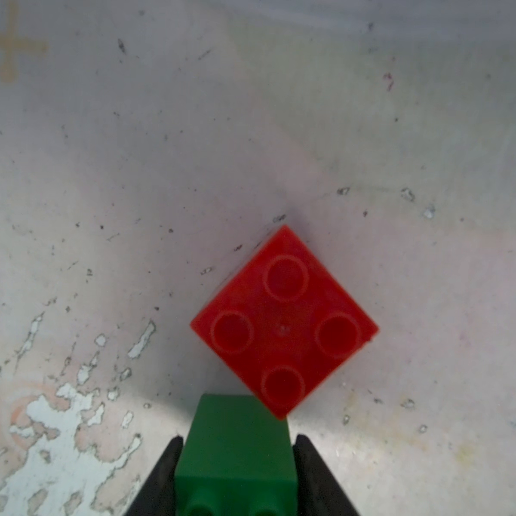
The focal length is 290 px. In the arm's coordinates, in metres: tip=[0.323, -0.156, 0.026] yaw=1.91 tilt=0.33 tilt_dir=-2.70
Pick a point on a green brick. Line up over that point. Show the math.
Green brick: at (235, 477)
Going straight down, the gripper lands at: (240, 410)
Gap right in the image ≈ 0.000 m
Gap up in the image ≈ 0.010 m (as if seen from straight overhead; perspective puts the point's pixel below the landing spot)
Image right, in the arm's axes = (cos(yaw), sin(yaw)) = (cos(1.91), sin(1.91)) = (-0.333, 0.943)
Image up, in the arm's axes = (-sin(yaw), cos(yaw)) = (-0.943, -0.333)
Move = gap right · image right + gap up · image up = 0.000 · (-0.333, 0.943) + 0.010 · (-0.943, -0.333) = (-0.009, -0.003) m
Goal = tip + move = (0.323, -0.156) + (-0.009, -0.003) = (0.314, -0.159) m
Distance to move = √((-0.009)² + (-0.003)²) = 0.009 m
Already lined up (within 0.02 m)? 0.009 < 0.02, so yes
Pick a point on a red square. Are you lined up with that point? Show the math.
Red square: at (284, 325)
Going straight down, the gripper lands at: (240, 410)
Gap right in the image ≈ 0.011 m
Gap up in the image ≈ 0.043 m
Image right, in the arm's axes = (cos(yaw), sin(yaw)) = (cos(1.91), sin(1.91)) = (-0.333, 0.943)
Image up, in the arm's axes = (-sin(yaw), cos(yaw)) = (-0.943, -0.333)
Move = gap right · image right + gap up · image up = 0.011 · (-0.333, 0.943) + 0.043 · (-0.943, -0.333) = (-0.044, -0.004) m
Goal = tip + move = (0.323, -0.156) + (-0.044, -0.004) = (0.279, -0.160) m
Distance to move = √((-0.044)² + (-0.004)²) = 0.044 m
Lined up (within 0.02 m)? 0.044 ≥ 0.02, so no
